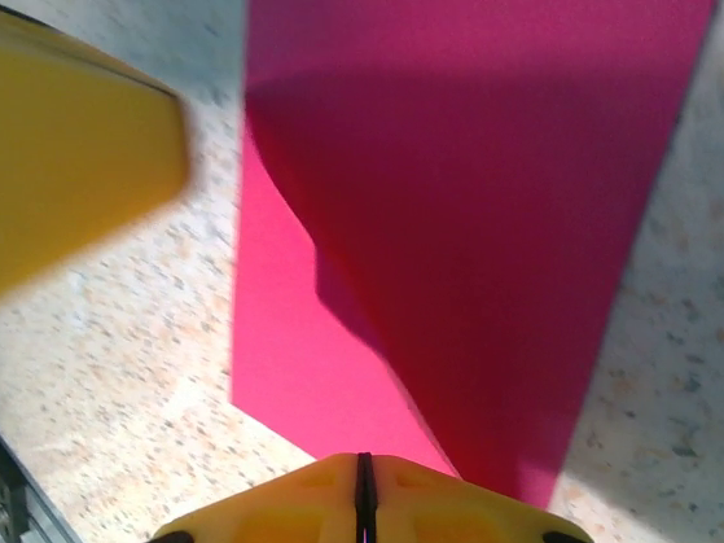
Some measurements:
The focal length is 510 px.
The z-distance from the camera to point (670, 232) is 7.8 cm.
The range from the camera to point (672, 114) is 7.4 cm.
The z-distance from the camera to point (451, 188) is 9.8 cm.
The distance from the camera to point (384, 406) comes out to 11.9 cm.
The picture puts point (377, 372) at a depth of 11.9 cm.
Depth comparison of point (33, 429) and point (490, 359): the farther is point (33, 429).
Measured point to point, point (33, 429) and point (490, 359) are 29.3 cm apart.
